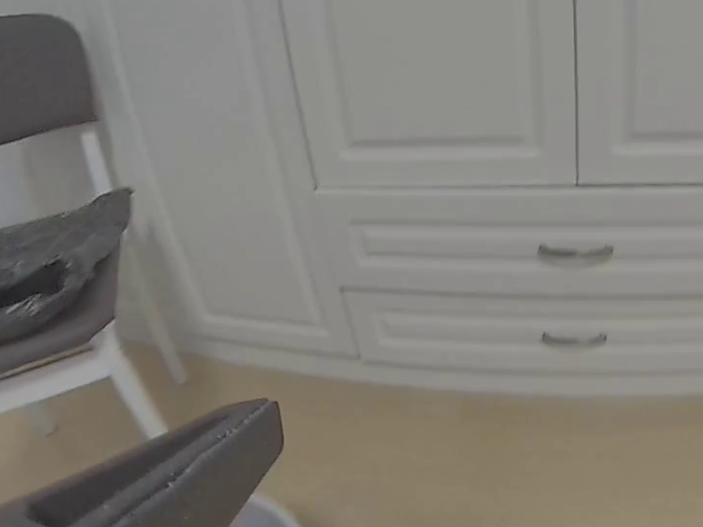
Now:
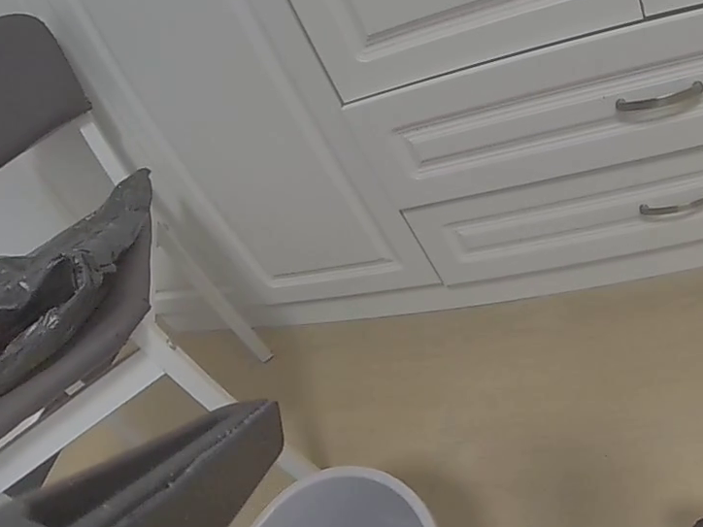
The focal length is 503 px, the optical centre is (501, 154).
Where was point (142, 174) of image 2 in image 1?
[125, 192]
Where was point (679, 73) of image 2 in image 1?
[596, 234]
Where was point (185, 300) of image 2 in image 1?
[129, 311]
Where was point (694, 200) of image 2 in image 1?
[590, 338]
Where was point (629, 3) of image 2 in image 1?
[568, 170]
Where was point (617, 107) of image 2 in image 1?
[539, 249]
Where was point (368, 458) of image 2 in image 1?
[257, 494]
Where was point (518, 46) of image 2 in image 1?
[471, 182]
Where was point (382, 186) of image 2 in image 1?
[329, 262]
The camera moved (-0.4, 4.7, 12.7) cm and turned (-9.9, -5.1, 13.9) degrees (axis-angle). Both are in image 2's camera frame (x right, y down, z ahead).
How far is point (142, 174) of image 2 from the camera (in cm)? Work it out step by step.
Same point in image 1: (125, 192)
Lens distortion: too large to triangulate
Depth ≈ 66.3 cm
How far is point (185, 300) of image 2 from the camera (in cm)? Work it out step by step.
Same point in image 1: (129, 311)
Lens distortion: too large to triangulate
Depth ≈ 99.3 cm
